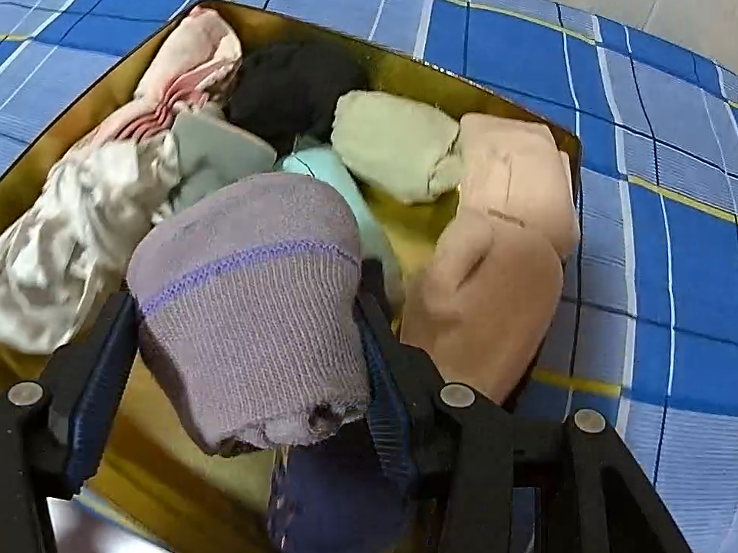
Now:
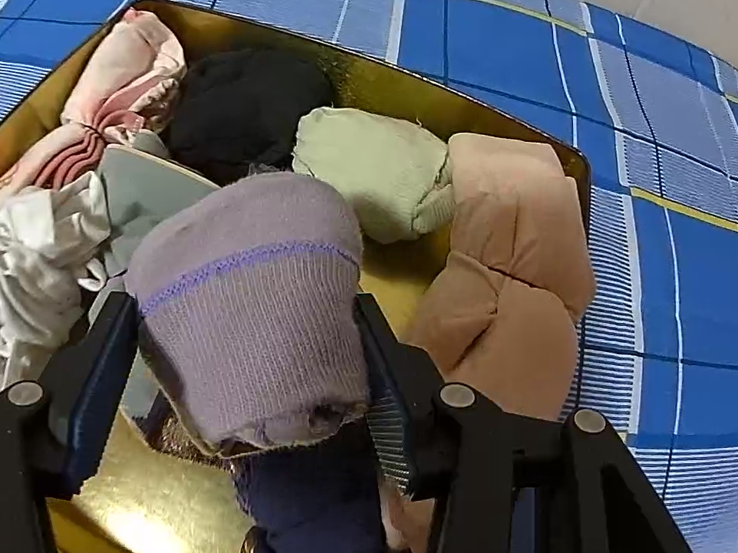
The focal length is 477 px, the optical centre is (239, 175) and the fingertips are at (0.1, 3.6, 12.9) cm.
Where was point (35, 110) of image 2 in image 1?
[110, 88]
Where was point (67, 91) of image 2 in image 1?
[140, 73]
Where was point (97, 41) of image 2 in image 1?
[166, 33]
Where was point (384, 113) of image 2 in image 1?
[409, 97]
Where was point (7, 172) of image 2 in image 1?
[87, 134]
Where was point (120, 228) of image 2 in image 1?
[188, 177]
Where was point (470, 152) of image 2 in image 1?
[477, 129]
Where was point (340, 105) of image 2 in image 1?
[373, 89]
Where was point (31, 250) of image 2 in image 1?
[116, 187]
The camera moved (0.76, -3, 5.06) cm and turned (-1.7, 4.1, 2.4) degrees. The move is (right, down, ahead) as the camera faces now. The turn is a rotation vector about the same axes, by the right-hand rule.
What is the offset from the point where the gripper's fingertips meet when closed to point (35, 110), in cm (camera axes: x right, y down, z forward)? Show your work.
Same point in image 1: (110, 88)
Lens distortion: too large to triangulate
Estimated depth ≈ 27.9 cm
Right of the camera ≈ -12.9 cm
Down from the camera ≈ -4.1 cm
Offset = (right, down, depth) − fingertips = (-12.9, -4.1, 27.9) − (0.1, 3.6, 12.9) = (-13.0, -7.7, 15.0) cm
Between the fingers? no
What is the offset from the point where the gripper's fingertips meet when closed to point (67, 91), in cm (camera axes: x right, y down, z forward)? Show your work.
Same point in image 1: (140, 73)
Lens distortion: too large to triangulate
Estimated depth ≈ 29.3 cm
Right of the camera ≈ -11.2 cm
Down from the camera ≈ -5.4 cm
Offset = (right, down, depth) − fingertips = (-11.2, -5.4, 29.3) − (0.1, 3.6, 12.9) = (-11.3, -9.0, 16.4) cm
Between the fingers? no
